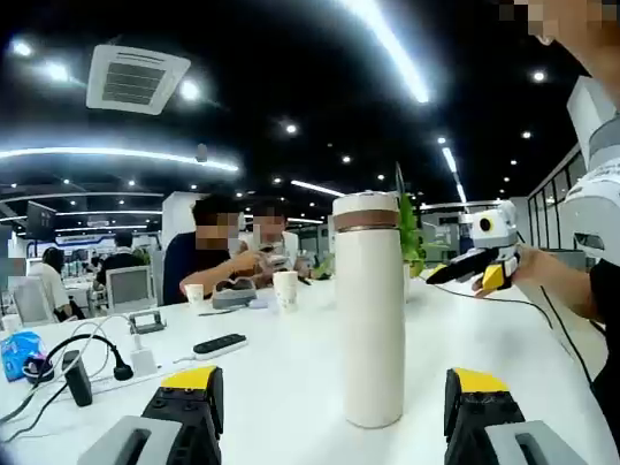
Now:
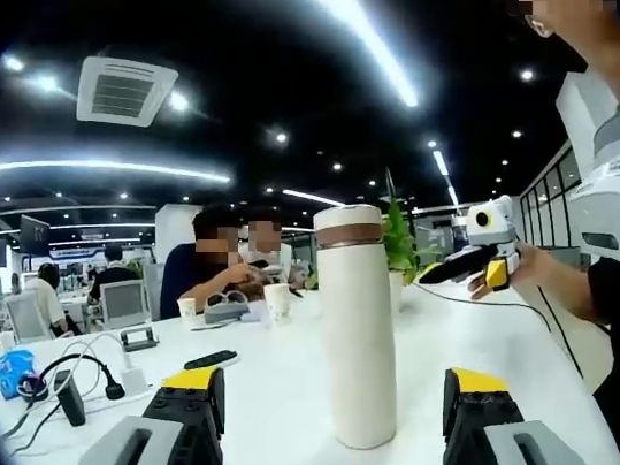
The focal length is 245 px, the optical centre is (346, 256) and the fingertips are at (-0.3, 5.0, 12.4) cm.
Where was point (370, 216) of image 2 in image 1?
[388, 203]
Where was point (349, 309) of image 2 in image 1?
[364, 290]
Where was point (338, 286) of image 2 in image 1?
[354, 269]
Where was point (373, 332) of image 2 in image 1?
[385, 316]
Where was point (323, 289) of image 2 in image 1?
[338, 273]
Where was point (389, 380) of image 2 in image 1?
[399, 364]
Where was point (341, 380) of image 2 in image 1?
[354, 359]
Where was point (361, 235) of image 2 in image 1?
[378, 220]
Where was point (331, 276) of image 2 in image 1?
[347, 260]
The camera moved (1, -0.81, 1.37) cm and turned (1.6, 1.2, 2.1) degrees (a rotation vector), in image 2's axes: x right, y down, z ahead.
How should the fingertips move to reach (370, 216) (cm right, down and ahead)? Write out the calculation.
In image 1: (388, 203)
Lens distortion: small
Without the rotation = (388, 203) rotated by (-1.6, -1.2, -2.1) degrees = (381, 209)
Disparity in x = 381 − 370 = 11 px
Pixels from centre = 381 − 346 = 35 px
Depth = (focal length × move right − pixels from centre × move ahead) ÷ disparity = (245 × 1 − 35 × 1.37) ÷ 11 = (245 − 47.95) ÷ 11 = 197.05 ÷ 11 = 17.9 cm
Right of the camera = (x − centre x) × depth ÷ focal length = (370 − 346) × 17.9 ÷ 245 = 1.8 cm
Down from the camera = (y − centre y) × depth ÷ focal length = (216 − 256) × 17.9 ÷ 245 = -2.9 cm
From the fingertips = (right, down, depth) − fingertips = (1.8, -2.9, 17.9) − (-0.3, 5.0, 12.4) = (2.1, -7.9, 5.5) cm
Between the fingers? no
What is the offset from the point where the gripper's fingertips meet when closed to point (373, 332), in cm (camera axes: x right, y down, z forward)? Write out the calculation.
In image 1: (385, 316)
Lens distortion: too large to triangulate
Depth ≈ 18.3 cm
Right of the camera ≈ 2.1 cm
Down from the camera ≈ 5.9 cm
From the fingertips = (right, down, depth) − fingertips = (2.1, 5.9, 18.3) − (-0.3, 5.0, 12.4) = (2.4, 0.9, 5.9) cm
Between the fingers? no
